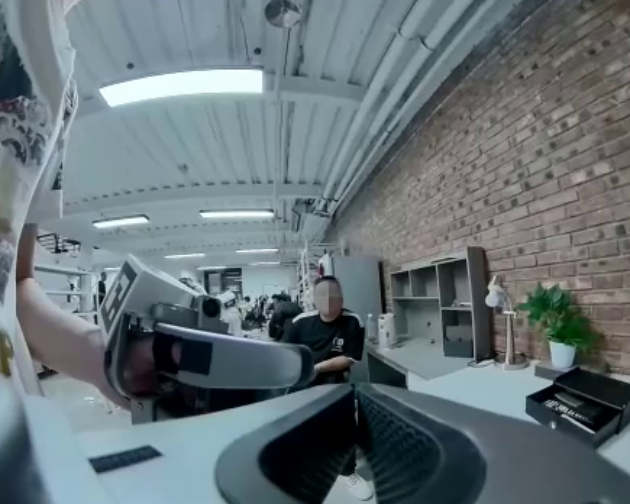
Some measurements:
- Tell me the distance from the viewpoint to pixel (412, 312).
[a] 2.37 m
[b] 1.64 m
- [b] 1.64 m
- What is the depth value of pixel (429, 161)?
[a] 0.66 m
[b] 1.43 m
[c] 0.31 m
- [b] 1.43 m
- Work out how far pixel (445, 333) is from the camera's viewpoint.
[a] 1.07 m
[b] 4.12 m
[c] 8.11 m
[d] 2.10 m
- [a] 1.07 m
